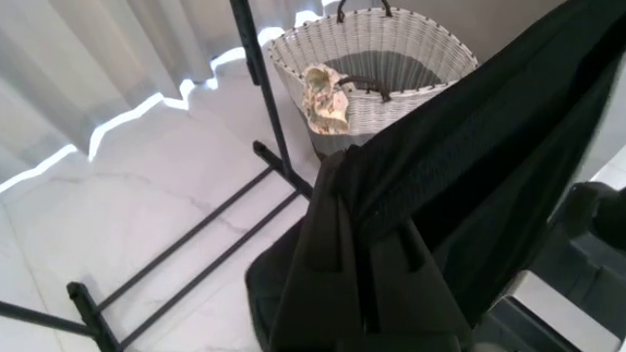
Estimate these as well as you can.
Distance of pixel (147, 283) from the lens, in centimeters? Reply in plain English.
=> The range from the camera to pixel (147, 283) is 105.9 cm.
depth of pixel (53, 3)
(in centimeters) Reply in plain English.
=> From where the picture was taken, pixel (53, 3) is about 107.5 cm away.
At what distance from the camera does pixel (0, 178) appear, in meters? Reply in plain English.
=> Relative to the camera, pixel (0, 178) sits at a depth of 1.292 m.
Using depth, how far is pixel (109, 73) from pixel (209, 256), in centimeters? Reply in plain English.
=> The actual distance between pixel (109, 73) and pixel (209, 256) is close to 80.6 cm.
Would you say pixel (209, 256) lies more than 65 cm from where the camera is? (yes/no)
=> Yes.
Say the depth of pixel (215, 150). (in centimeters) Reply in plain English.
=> From the viewpoint of this photo, pixel (215, 150) is 132.4 cm away.
